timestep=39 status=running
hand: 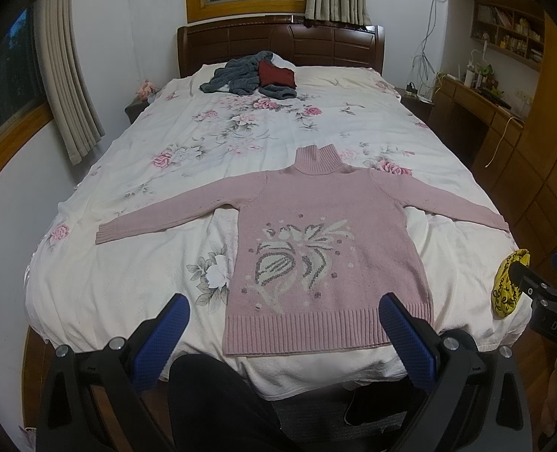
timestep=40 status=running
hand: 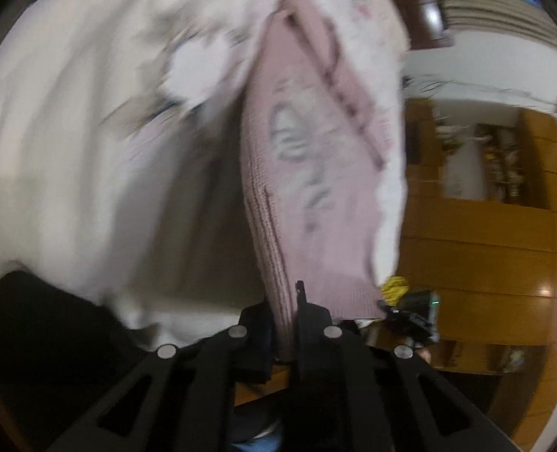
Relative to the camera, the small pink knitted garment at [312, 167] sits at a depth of 25.0 cm.
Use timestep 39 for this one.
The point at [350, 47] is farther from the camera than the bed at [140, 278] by 99.8 cm.
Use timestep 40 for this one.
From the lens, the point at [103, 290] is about 10.0 cm away.
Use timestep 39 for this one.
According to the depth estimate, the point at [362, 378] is 38.6 cm from the camera.
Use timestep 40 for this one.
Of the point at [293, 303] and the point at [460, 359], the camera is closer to the point at [293, 303].
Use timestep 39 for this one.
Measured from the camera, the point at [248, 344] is 37.5 cm away.
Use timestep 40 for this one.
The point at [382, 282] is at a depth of 63.0 cm.
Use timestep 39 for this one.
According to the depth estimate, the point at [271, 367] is 36.3 cm from the camera.
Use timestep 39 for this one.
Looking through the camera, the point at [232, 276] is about 44.8 cm away.
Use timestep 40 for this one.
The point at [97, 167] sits 8.3 cm from the camera.
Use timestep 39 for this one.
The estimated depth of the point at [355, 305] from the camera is 40.9 cm.
